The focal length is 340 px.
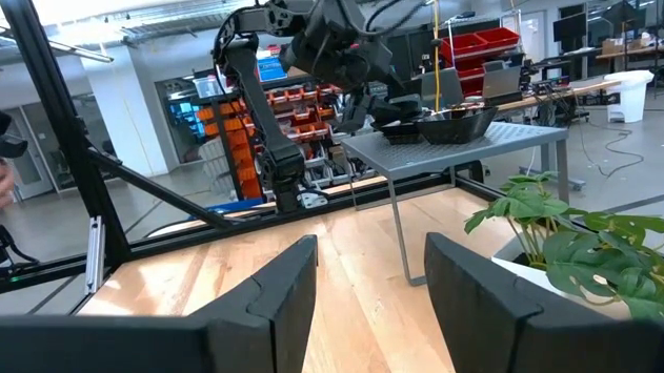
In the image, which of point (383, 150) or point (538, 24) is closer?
point (383, 150)

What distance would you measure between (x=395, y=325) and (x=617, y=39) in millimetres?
5953

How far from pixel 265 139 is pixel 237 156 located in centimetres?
194.1

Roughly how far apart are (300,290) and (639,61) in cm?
634.4

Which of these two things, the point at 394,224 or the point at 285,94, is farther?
the point at 285,94

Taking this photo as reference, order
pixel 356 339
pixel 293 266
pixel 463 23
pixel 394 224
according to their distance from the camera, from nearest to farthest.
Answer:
pixel 293 266 < pixel 356 339 < pixel 394 224 < pixel 463 23

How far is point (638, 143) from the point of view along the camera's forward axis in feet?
10.494

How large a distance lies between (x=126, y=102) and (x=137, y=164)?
0.847 m

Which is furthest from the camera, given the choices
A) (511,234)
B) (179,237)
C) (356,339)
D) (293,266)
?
(179,237)

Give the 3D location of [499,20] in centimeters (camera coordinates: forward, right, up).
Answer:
(439.7, 220.0, 218.2)

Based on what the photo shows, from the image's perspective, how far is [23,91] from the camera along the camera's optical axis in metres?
4.231

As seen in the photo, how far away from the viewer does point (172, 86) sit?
474.7cm

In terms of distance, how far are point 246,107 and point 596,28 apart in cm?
558.2

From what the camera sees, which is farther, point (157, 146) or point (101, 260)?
point (157, 146)

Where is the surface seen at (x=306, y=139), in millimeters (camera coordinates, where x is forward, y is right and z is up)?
(2257, -166, 313)

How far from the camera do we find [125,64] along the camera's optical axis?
446.8 cm

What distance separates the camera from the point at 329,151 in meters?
2.345

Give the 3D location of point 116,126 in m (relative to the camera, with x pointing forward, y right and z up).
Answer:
(4.591, -2.928, 0.813)

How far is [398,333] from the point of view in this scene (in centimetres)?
35.0

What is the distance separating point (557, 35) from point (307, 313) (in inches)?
219.31

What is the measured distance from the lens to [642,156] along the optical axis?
9.415 feet

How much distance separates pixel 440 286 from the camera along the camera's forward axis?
0.090 m

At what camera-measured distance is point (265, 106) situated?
2.379 ft
